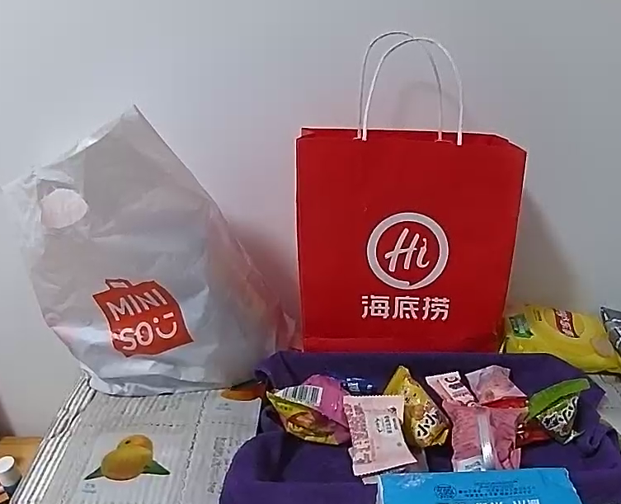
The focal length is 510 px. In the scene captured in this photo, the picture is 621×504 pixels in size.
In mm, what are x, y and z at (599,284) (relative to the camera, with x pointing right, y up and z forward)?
(417, -30, 656)

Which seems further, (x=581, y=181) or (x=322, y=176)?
(x=581, y=181)

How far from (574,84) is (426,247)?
1.027ft

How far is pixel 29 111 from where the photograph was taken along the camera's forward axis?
0.602m

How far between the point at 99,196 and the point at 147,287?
4.45 inches

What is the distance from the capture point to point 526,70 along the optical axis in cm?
57.3

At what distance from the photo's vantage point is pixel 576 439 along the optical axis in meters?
0.424

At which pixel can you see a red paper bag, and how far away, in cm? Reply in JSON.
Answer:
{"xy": [410, 242], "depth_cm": 52.3}

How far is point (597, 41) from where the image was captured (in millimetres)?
551

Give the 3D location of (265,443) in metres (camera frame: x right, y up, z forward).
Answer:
(-0.042, -0.167, 0.426)

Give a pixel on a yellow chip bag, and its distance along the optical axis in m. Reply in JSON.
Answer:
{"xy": [558, 336], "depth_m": 0.578}

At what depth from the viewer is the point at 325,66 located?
1.922ft

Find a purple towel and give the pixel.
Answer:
[298,481]

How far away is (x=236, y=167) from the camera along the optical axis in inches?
24.63

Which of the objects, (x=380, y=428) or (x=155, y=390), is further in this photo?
(x=155, y=390)

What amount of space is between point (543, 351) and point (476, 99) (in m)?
0.324

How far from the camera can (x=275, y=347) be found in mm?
583

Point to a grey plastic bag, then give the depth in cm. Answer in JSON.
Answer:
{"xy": [125, 283], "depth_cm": 49.1}

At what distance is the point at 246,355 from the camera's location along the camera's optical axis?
1.816 ft

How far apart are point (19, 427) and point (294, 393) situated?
0.629 m

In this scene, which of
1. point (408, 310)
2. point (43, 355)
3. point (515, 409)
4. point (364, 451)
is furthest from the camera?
point (43, 355)
